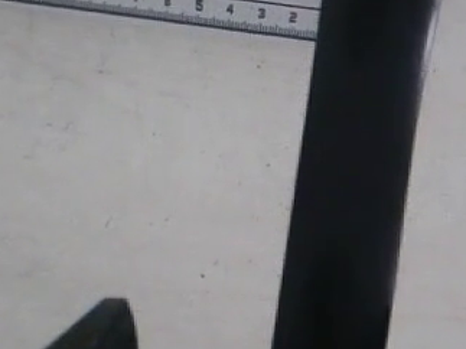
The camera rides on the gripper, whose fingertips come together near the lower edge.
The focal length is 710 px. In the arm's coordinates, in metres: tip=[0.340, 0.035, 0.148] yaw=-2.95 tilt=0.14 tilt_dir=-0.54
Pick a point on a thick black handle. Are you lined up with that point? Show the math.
Thick black handle: pixel (344, 274)
Where the gripper would land: (309, 345)
Gap right in the picture ≈ 0.005 m
Gap up in the picture ≈ 0.017 m
Picture right, in the arm's axes = (cos(yaw), sin(yaw)) = (cos(-2.95), sin(-2.95)) = (-0.982, -0.190)
Picture up, in the arm's axes = (-sin(yaw), cos(yaw)) = (0.190, -0.982)
Move = gap right × picture right + gap up × picture up = 0.005 × (-0.982, -0.190) + 0.017 × (0.190, -0.982) = (-0.002, -0.018) m
Goal = tip + move = (0.340, 0.035) + (-0.002, -0.018) = (0.338, 0.017) m
Length of the move = √((-0.002)² + (-0.018)²) = 0.018 m
Lined up (within 0.02 m)? 0.018 < 0.02, so yes
